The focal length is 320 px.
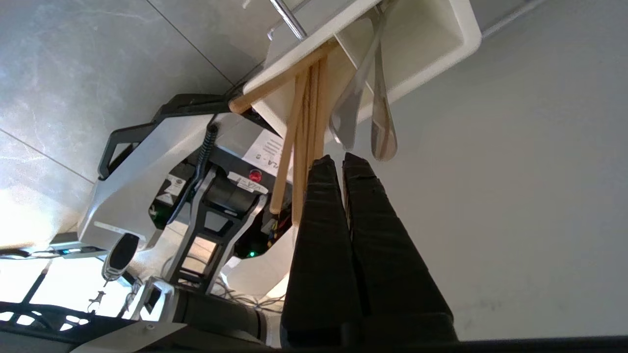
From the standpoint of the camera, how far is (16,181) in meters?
1.029

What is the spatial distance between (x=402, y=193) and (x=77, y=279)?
5.189ft

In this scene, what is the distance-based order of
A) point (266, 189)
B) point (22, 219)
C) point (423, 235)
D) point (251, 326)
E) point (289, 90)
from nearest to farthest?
1. point (423, 235)
2. point (289, 90)
3. point (251, 326)
4. point (266, 189)
5. point (22, 219)

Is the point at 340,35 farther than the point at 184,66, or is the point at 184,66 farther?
the point at 184,66

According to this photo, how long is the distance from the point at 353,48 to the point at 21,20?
2.901 feet

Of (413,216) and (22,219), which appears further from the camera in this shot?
(22,219)

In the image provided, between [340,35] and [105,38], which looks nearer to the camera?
[340,35]

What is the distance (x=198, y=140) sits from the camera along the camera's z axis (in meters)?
0.660

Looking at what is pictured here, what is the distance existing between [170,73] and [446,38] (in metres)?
0.753

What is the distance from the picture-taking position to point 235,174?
0.719 metres

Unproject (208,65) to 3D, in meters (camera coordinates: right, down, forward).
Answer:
(-0.258, -0.284, 0.790)

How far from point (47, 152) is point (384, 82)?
43.73 inches

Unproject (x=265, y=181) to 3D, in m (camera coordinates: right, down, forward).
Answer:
(-0.109, 0.001, 0.730)

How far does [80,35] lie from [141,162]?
34.7 cm

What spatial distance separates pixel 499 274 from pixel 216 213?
77.0 centimetres

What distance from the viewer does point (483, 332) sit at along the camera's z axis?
141 mm

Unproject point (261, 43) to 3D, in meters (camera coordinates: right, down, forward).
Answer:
(-0.118, -0.316, 0.737)

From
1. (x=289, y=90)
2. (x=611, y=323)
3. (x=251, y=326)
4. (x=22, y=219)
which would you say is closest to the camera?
(x=611, y=323)

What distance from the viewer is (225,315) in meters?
0.493

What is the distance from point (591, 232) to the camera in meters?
0.136

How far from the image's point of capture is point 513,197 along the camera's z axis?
0.167 metres

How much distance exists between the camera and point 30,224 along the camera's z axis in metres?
1.164

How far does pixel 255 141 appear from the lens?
65.8 cm
